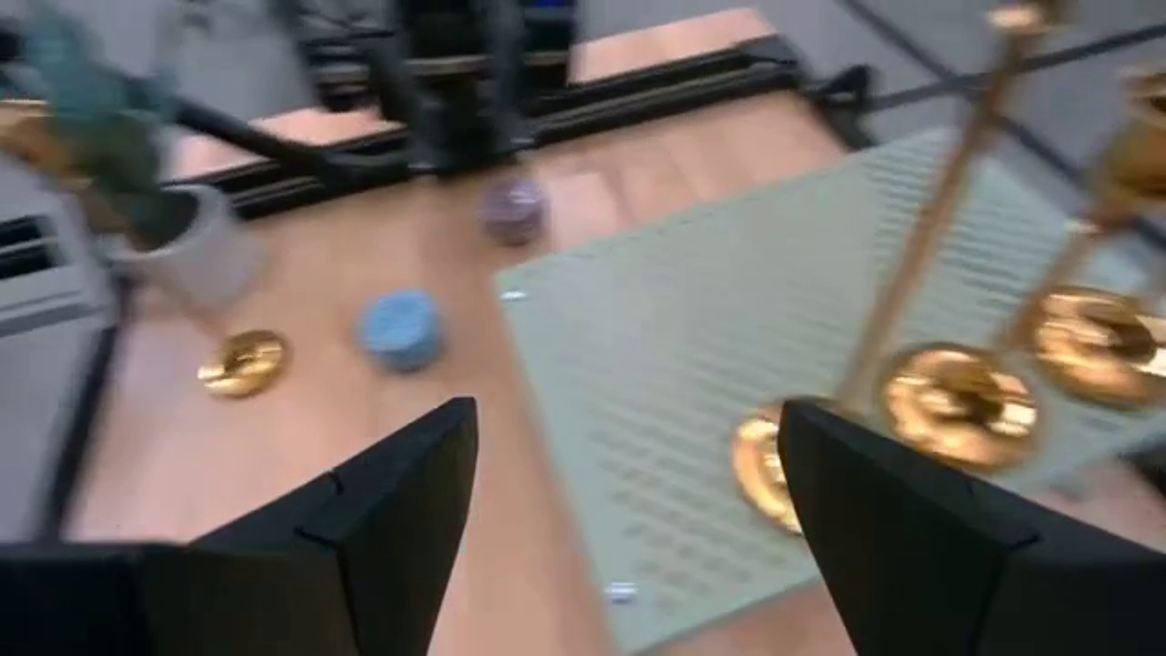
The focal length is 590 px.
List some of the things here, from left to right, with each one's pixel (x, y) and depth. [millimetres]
- green plant: [112, 128]; 421 mm
- white pot: [215, 259]; 521 mm
- gold round base: [248, 363]; 494 mm
- black metal frame: [290, 175]; 624 mm
- blue cylinder: [401, 330]; 457 mm
- purple round object: [512, 212]; 529 mm
- gray perforated board: [642, 350]; 309 mm
- gold round base: [760, 474]; 258 mm
- wooden rod: [935, 219]; 162 mm
- gold round base: [957, 405]; 264 mm
- gold round base: [1103, 347]; 271 mm

